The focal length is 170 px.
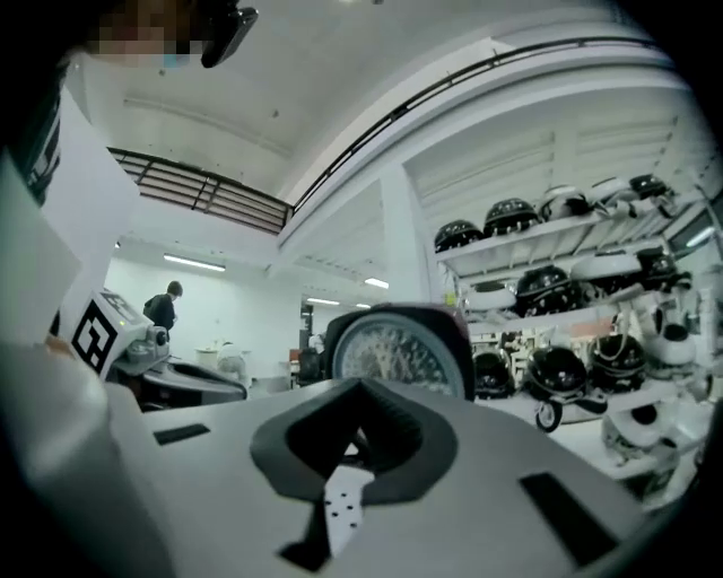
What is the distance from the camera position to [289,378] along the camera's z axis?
3.525 m

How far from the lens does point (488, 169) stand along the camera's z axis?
4.146ft

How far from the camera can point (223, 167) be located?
3.810 meters

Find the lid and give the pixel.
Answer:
(399, 352)

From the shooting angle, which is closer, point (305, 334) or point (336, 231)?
point (336, 231)

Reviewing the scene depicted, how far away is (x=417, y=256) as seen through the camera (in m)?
0.918

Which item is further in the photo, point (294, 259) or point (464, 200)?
point (294, 259)

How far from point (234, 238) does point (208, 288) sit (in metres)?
1.402

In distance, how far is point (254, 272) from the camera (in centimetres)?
358.1

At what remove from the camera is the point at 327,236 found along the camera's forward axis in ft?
7.206

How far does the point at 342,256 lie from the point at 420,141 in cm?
247.4

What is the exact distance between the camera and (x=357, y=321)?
0.892 ft

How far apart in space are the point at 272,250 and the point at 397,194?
99.47 inches

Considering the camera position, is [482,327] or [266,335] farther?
[266,335]

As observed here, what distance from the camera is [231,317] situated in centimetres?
306.8

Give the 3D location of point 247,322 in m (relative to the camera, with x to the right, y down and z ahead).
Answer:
(-2.518, 0.701, 3.313)

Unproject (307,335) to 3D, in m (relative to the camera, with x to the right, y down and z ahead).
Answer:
(-1.741, 1.451, 5.206)

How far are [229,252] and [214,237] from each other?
357 millimetres
